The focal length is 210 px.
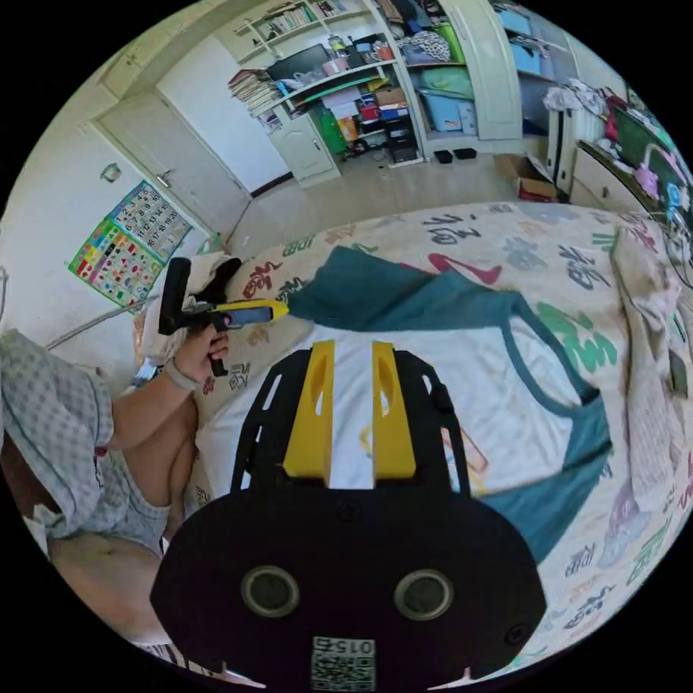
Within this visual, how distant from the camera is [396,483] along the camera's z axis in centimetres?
5.6

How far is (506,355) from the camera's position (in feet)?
0.694

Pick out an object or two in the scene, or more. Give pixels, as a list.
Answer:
- patterned blanket (657, 357)

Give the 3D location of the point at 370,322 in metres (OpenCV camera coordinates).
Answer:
(0.035, -0.034, 0.301)

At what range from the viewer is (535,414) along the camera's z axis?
0.176 metres

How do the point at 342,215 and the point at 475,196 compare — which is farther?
the point at 342,215

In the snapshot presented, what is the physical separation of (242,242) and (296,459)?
6.391 feet

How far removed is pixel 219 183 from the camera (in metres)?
1.553

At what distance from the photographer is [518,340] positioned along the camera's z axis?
8.26 inches

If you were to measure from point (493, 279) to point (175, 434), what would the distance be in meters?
0.639

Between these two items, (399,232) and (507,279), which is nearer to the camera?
(507,279)

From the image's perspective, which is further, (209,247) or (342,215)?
(209,247)

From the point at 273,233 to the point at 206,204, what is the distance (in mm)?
922

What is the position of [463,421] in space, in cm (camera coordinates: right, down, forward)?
(13.3, 8.5, 21.0)

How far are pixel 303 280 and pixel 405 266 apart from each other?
0.645ft

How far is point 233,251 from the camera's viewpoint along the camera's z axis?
1.562m

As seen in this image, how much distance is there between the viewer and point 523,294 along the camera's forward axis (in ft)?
0.752

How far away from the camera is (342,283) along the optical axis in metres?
0.355
